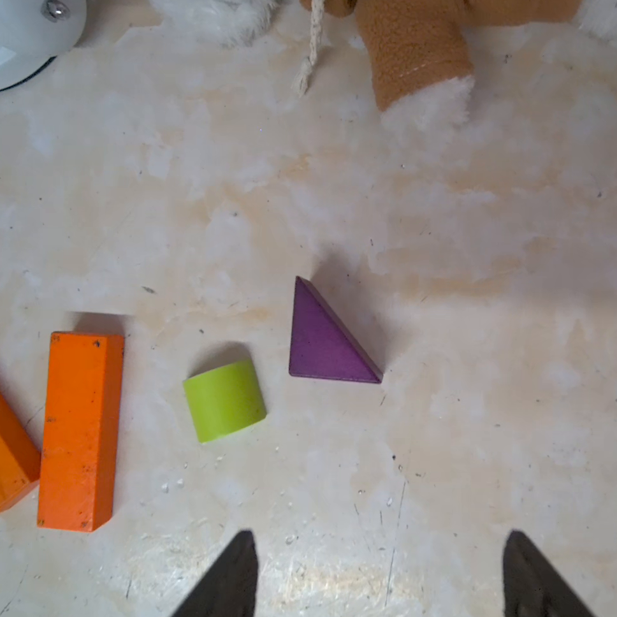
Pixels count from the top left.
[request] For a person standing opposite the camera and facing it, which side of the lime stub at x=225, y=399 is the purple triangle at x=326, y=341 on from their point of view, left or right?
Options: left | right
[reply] left
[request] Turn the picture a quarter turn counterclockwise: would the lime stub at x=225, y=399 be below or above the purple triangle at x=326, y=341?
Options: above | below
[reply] below
